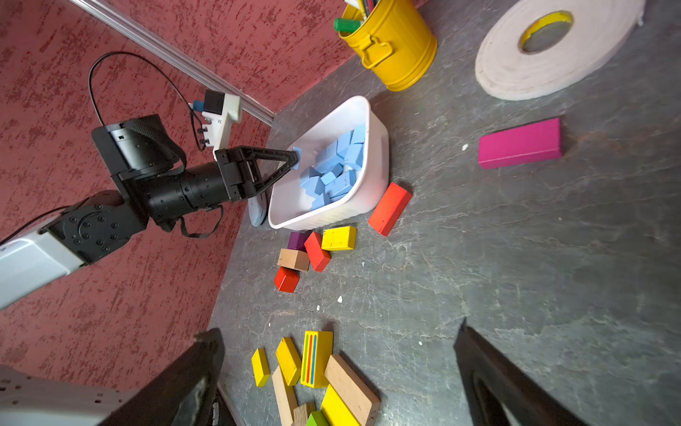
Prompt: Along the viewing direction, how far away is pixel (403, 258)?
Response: 11.1 inches

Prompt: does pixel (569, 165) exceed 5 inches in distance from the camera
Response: yes

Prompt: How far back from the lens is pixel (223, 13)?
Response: 21.4 inches

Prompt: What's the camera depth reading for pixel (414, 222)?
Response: 11.3 inches

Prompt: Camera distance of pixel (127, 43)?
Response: 25.4 inches

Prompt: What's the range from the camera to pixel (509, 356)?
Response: 7.3 inches

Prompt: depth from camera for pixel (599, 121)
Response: 7.4 inches

